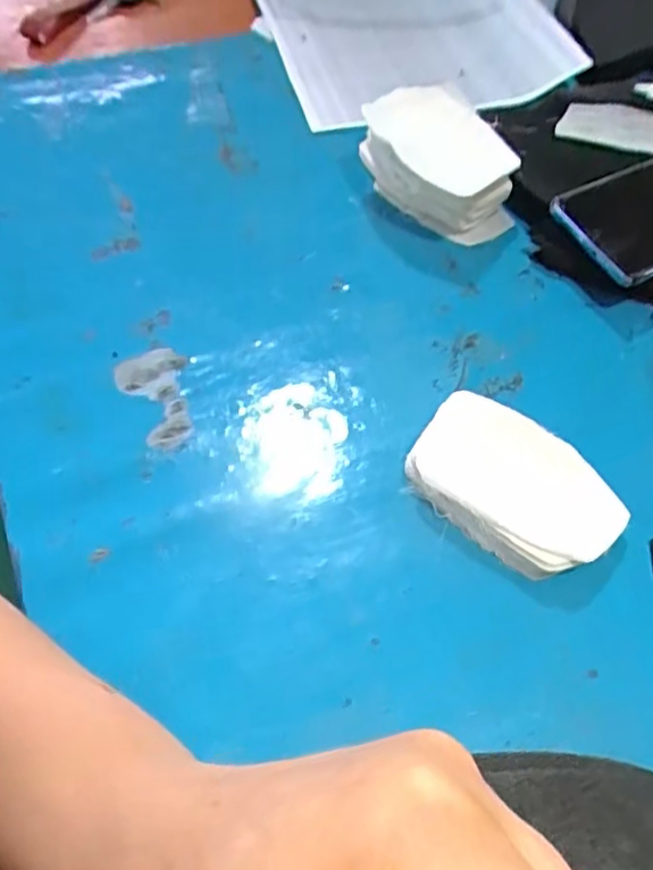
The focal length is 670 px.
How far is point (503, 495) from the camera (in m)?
0.294
